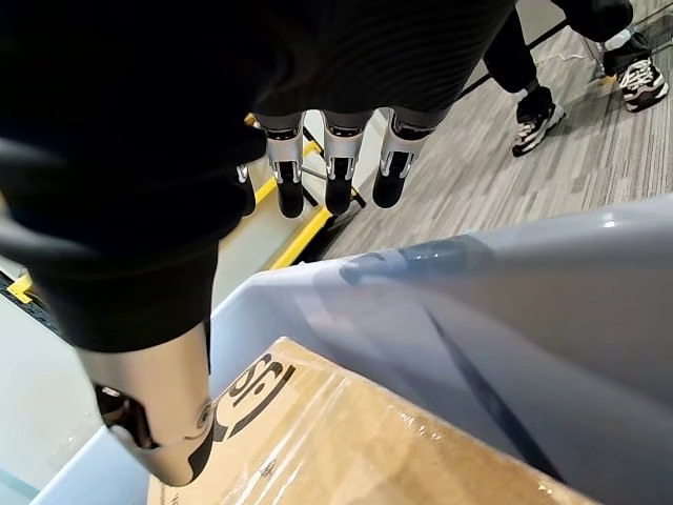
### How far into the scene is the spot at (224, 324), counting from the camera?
Roughly 29 cm.

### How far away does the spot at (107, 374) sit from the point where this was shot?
The depth is 7 cm.

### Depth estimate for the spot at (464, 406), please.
The spot at (464, 406) sits about 17 cm away.

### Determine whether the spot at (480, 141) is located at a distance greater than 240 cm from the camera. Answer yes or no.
No

